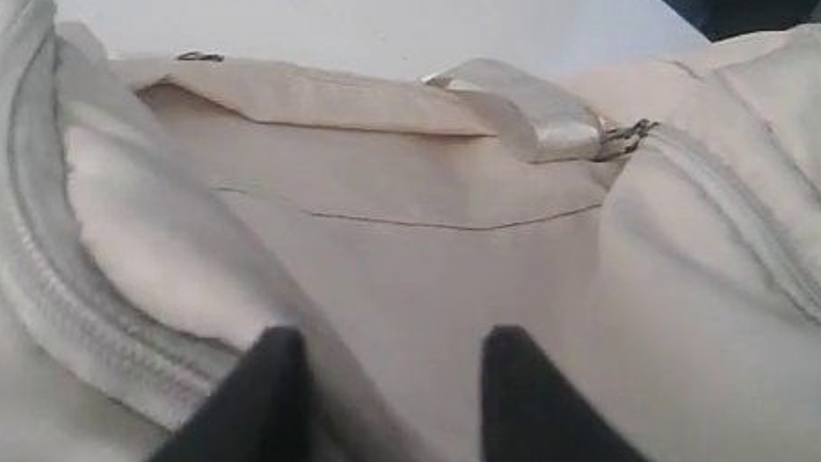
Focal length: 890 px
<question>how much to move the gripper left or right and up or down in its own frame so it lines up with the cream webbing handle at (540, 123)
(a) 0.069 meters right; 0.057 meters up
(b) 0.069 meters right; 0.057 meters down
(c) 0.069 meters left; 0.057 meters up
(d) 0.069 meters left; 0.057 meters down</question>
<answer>(b)</answer>
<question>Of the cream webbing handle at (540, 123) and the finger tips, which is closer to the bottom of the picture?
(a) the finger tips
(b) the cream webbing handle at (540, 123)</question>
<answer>(a)</answer>
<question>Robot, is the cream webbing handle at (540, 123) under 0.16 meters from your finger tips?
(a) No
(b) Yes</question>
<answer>(a)</answer>
